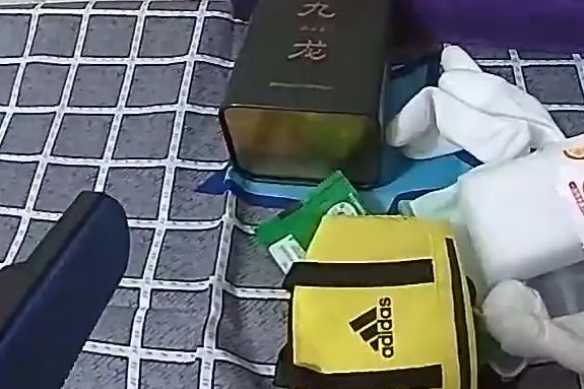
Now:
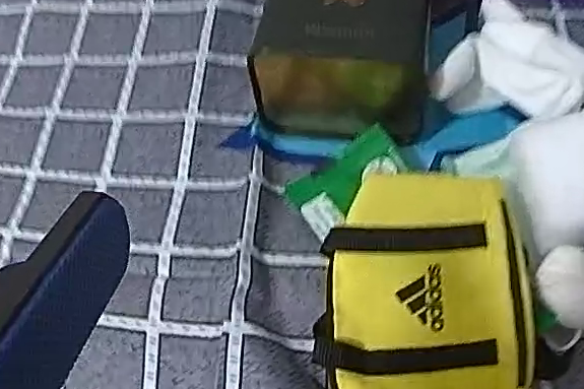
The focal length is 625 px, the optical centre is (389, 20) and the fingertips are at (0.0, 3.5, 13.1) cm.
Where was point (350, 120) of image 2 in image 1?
[316, 167]
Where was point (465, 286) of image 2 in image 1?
[413, 317]
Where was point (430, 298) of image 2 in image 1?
[381, 327]
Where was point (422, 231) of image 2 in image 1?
[372, 267]
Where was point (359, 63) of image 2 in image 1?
[322, 115]
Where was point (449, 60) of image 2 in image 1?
[404, 111]
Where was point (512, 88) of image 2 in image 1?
[466, 136]
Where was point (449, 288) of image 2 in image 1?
[398, 319]
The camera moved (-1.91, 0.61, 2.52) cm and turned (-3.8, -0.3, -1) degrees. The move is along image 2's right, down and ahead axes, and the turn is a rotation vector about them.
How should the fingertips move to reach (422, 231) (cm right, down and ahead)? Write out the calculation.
Match in image 1: (372, 267)
Lens distortion: significant, but it mostly cancels in the depth
Without the rotation = (372, 267) rotated by (3.8, 0.3, 1) degrees = (372, 220)
Parallax in x = 372 - 422 = -50 px
Pixels from centre = 372 - 389 = -17 px
Depth = (focal length * move right - pixels from centre * move ahead) / parallax = (625 * (-1.91) - (-17) * 2.52) / (-50) = (-1193.75 - (-42.84)) / (-50) = -1150.91 / (-50) = 23.0 cm
Right of the camera: about 1.3 cm
Down from the camera: about 8.1 cm
From the fingertips = (right, down, depth) - fingertips = (1.3, 8.1, 23.0) - (0.0, 3.5, 13.1) = (1.3, 4.6, 9.9) cm
Between the fingers? no
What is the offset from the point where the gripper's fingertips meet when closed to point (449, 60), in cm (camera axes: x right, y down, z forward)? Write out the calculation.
Match in image 1: (404, 111)
Lens distortion: small
Without the rotation = (404, 111) rotated by (3.8, 0.3, 1) degrees = (406, 69)
Parallax in x = 406 - 449 = -43 px
Pixels from centre = 406 - 389 = 17 px
Depth = (focal length * move right - pixels from centre * move ahead) / parallax = (625 * (-1.91) - 17 * 2.52) / (-43) = (-1193.75 - 42.84) / (-43) = -1236.59 / (-43) = 28.8 cm
Right of the camera = (x - centre x) * depth / focal length = (449 - 389) * 28.8 / 625 = 2.8 cm
Down from the camera = (y - centre y) * depth / focal length = (60 - 20) * 28.8 / 625 = 1.8 cm
From the fingertips = (right, down, depth) - fingertips = (2.8, 1.8, 28.8) - (0.0, 3.5, 13.1) = (2.8, -1.7, 15.7) cm
Between the fingers? no
